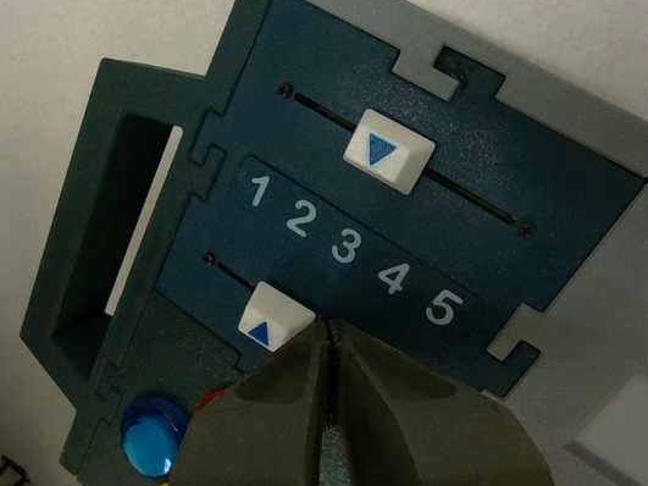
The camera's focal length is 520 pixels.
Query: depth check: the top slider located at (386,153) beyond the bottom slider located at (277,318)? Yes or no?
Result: no
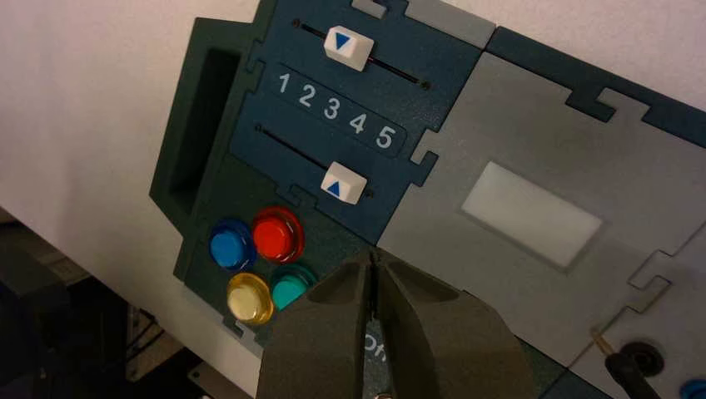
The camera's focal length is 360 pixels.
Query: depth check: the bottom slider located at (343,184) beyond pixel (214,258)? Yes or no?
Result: no
